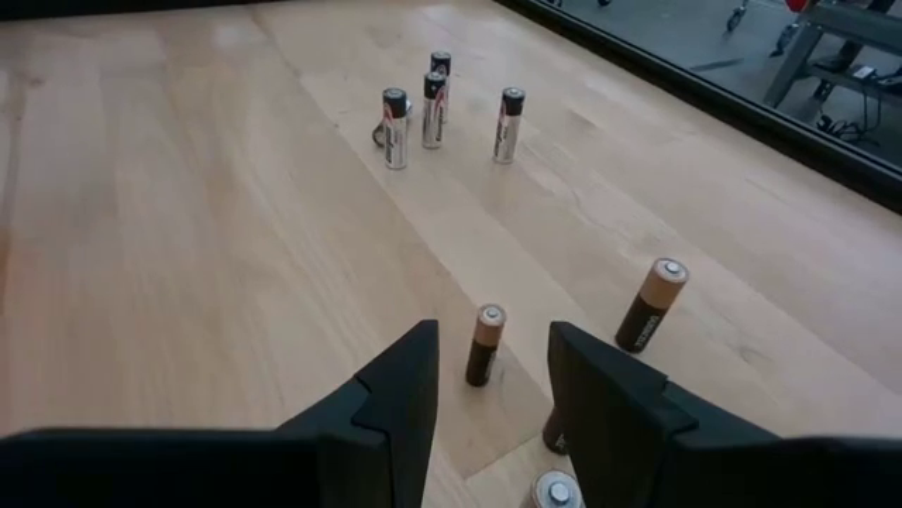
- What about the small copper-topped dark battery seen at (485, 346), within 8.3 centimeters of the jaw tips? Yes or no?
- yes
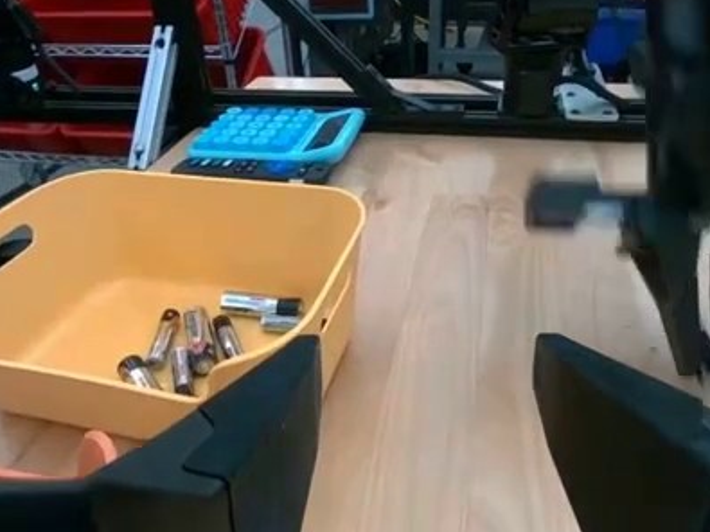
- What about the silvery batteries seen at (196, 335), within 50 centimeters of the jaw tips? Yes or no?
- yes
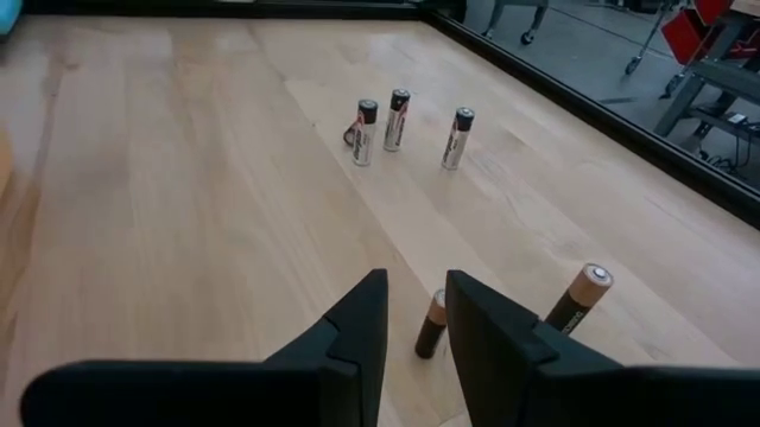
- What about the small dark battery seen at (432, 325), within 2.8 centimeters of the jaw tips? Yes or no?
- no
